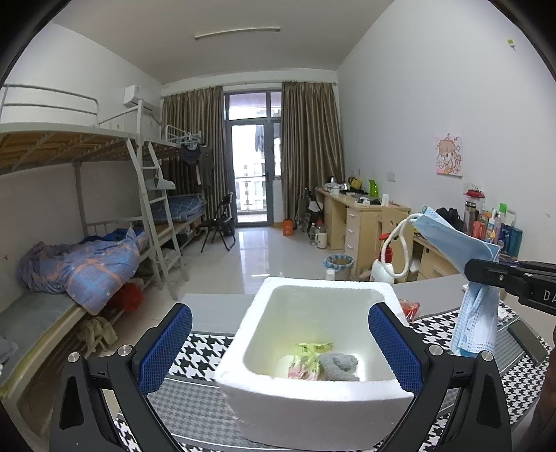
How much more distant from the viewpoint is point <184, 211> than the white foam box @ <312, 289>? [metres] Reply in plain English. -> Depth difference is 2.71 m.
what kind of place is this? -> a dorm-like room with bunk beds and desks
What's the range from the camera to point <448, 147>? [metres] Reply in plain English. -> Point <448, 147> sits about 1.12 m away.
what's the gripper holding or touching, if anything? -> a crumpled pale blue and white cloth or bag, it seems
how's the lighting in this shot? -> bright and fairly even, with daylight at the far end
